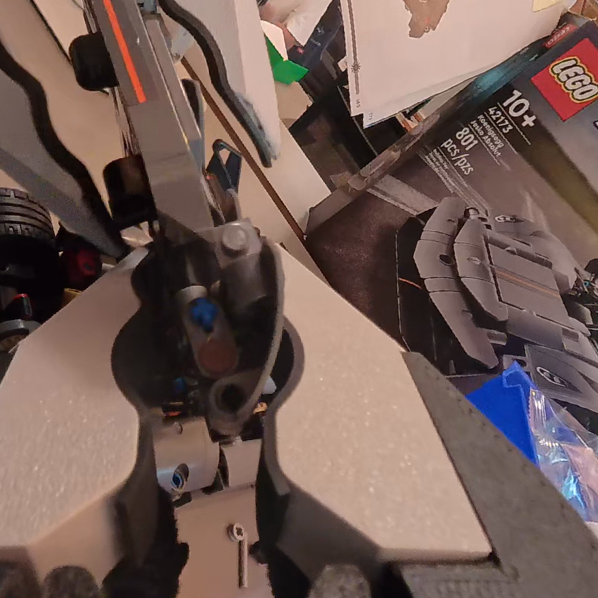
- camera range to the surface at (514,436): 32.9 cm
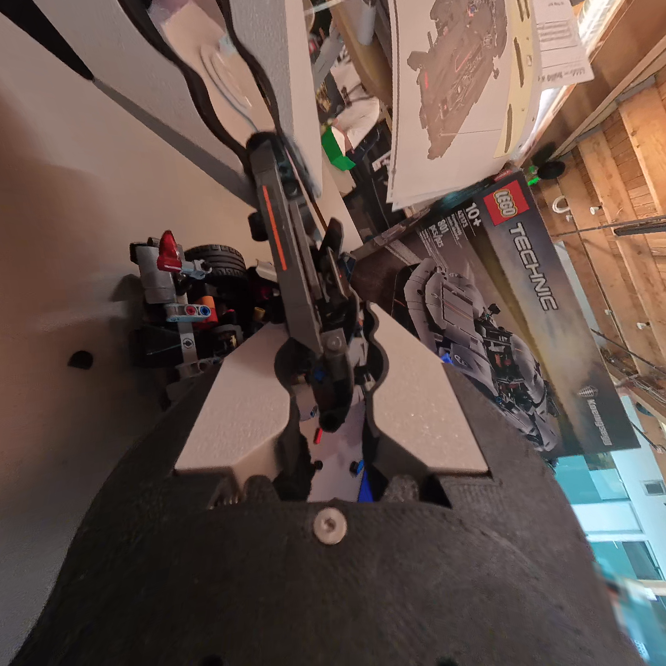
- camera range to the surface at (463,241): 38.4 cm
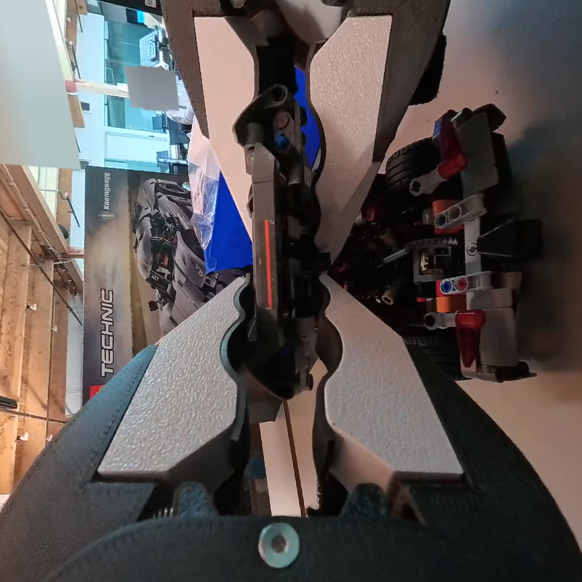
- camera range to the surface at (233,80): 12.9 cm
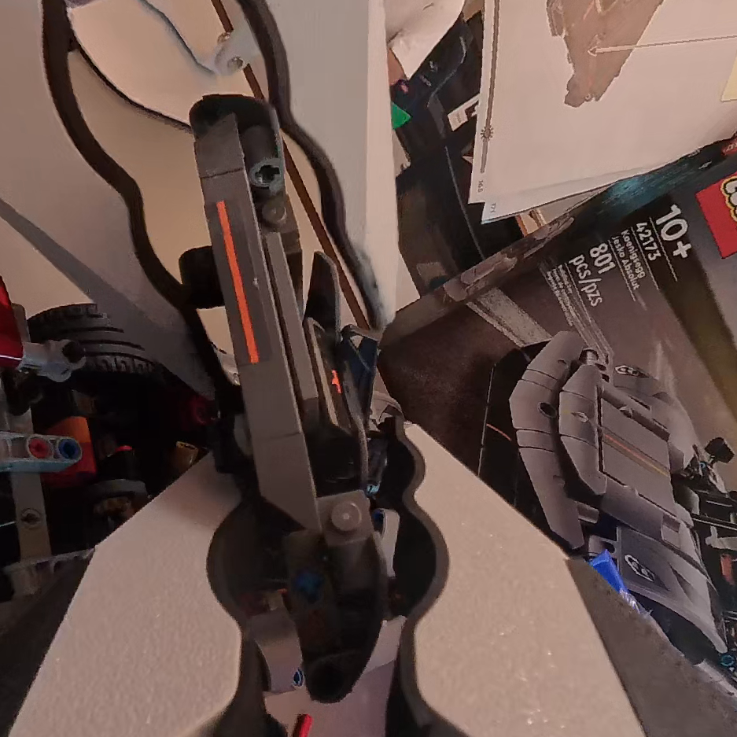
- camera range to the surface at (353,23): 12.6 cm
